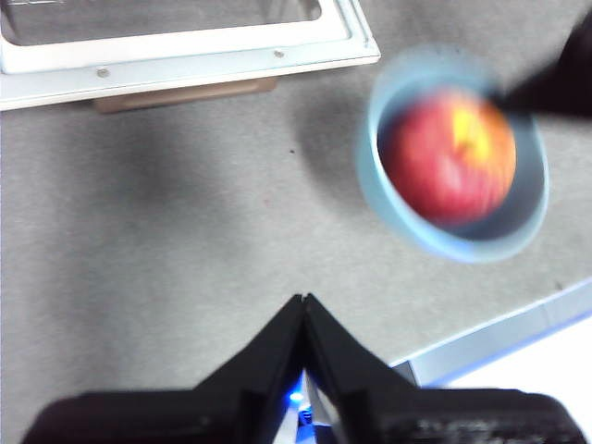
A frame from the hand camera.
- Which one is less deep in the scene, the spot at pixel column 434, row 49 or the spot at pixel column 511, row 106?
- the spot at pixel column 511, row 106
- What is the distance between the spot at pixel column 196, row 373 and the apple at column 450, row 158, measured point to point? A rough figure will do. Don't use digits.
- nine inches
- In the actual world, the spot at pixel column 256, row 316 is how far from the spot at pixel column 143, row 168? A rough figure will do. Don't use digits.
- five inches
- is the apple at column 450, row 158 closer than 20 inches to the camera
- yes
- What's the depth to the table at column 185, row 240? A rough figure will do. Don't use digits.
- twelve inches
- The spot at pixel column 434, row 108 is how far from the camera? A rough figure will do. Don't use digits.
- eleven inches
